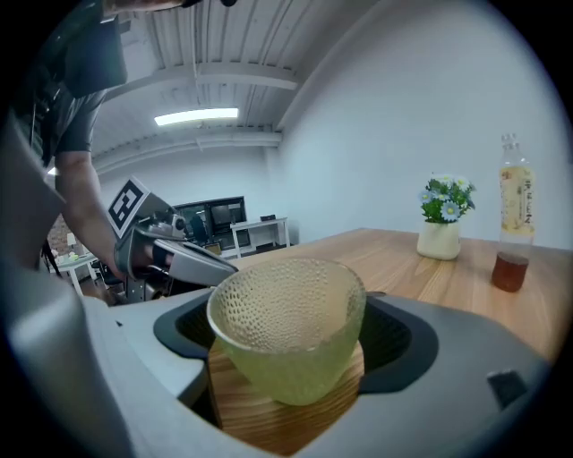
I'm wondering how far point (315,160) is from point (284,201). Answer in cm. 118.9
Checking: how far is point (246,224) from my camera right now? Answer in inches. 74.0
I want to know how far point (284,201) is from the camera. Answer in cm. 259.8
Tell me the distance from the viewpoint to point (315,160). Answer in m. 1.518
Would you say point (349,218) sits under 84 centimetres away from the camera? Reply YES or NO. NO
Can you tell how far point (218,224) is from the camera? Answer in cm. 291.3
